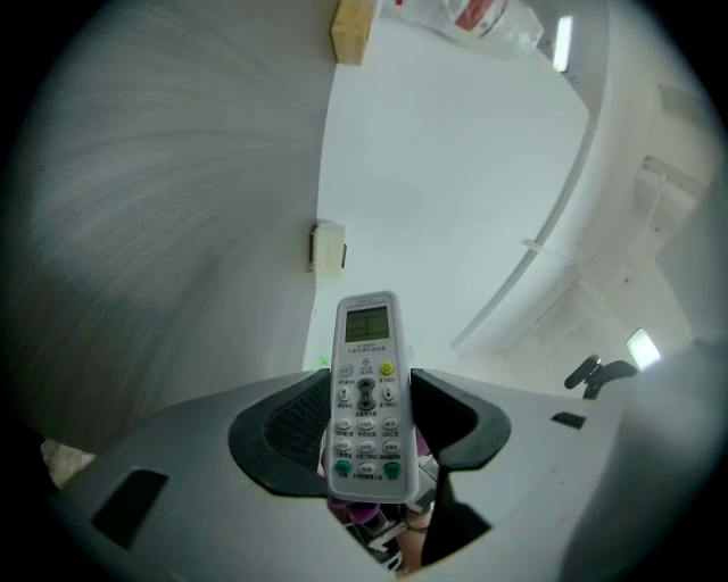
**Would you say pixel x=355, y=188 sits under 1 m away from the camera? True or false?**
True.

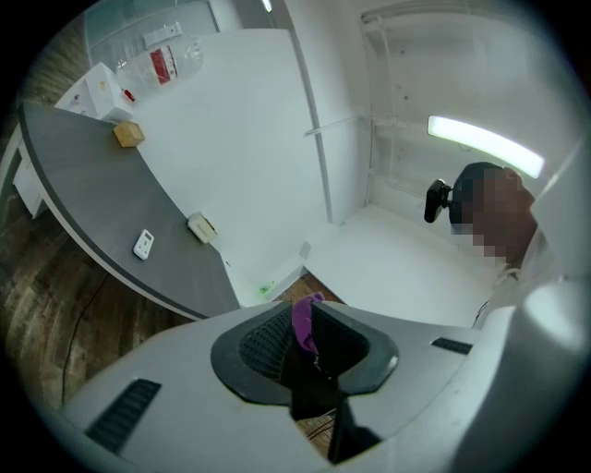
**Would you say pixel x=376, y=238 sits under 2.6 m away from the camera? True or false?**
True.

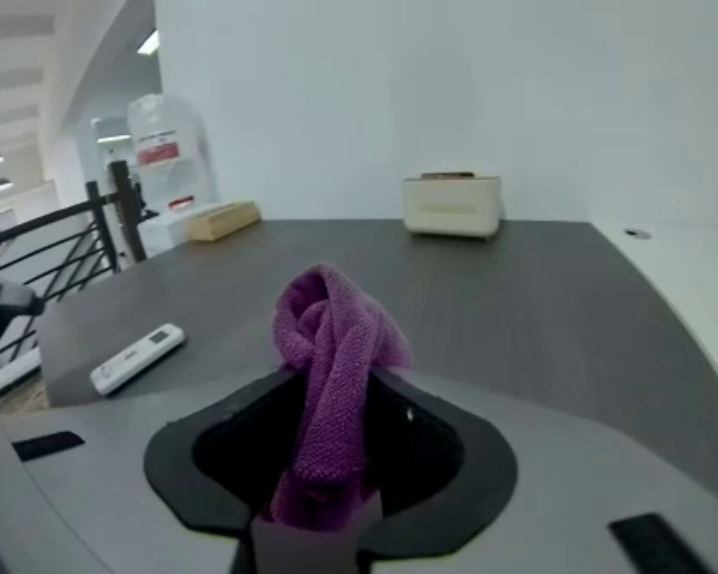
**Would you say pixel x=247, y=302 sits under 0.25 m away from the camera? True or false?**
False.

